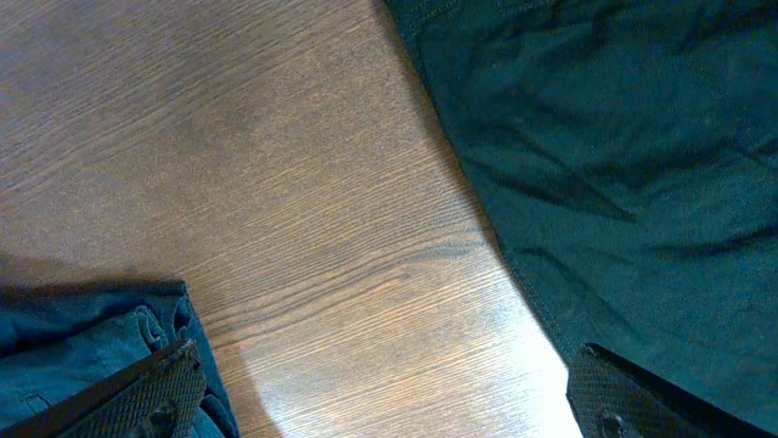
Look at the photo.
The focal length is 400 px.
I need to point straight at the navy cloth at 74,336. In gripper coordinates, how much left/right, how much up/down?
left by 247 mm, down by 143 mm
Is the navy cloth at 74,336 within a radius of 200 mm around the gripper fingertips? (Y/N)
N
